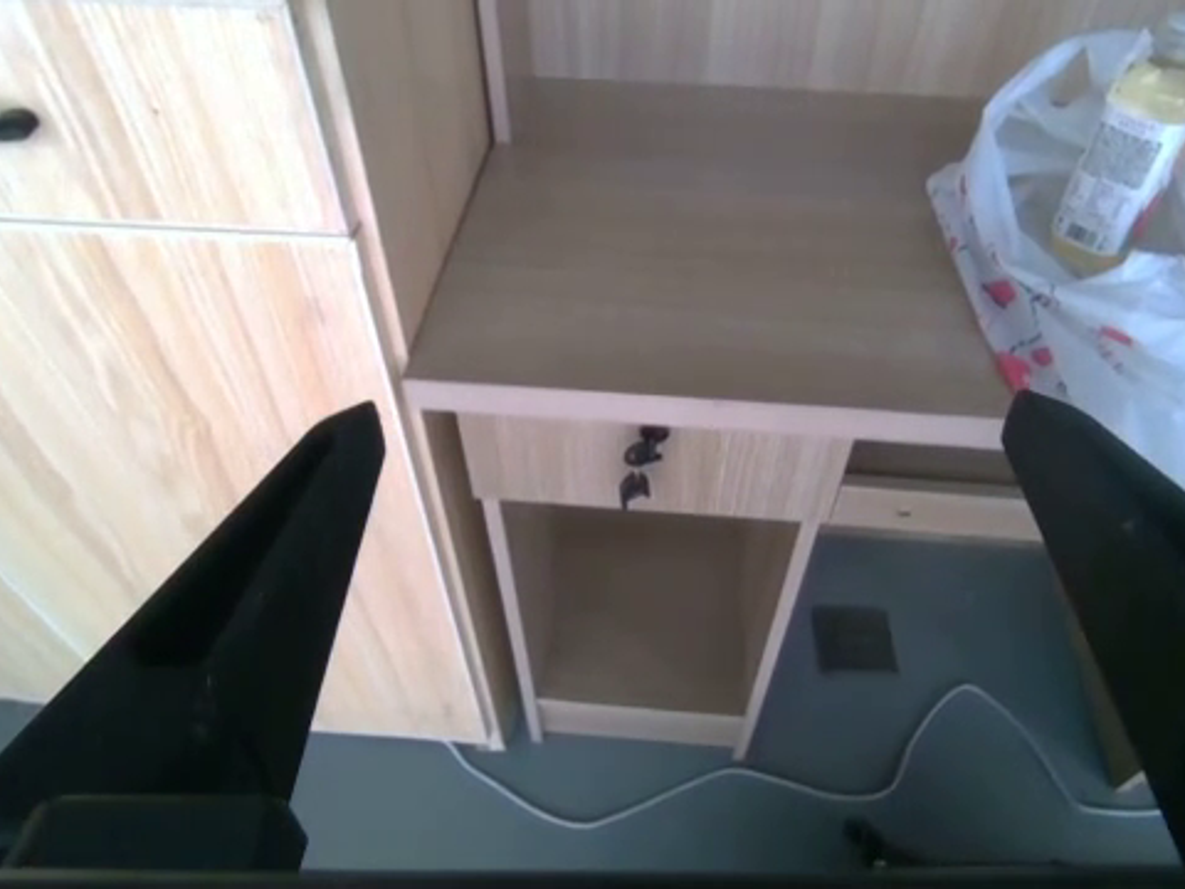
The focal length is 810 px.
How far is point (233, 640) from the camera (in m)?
0.09
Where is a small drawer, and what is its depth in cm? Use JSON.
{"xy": [541, 460], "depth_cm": 61.2}
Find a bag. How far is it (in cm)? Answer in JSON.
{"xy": [1161, 342], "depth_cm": 45.1}
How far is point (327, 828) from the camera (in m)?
1.00
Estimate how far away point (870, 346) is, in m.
0.58
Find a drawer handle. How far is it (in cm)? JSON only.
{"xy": [8, 127], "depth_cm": 41.1}
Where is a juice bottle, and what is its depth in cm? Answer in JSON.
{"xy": [1161, 95], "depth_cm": 54.5}
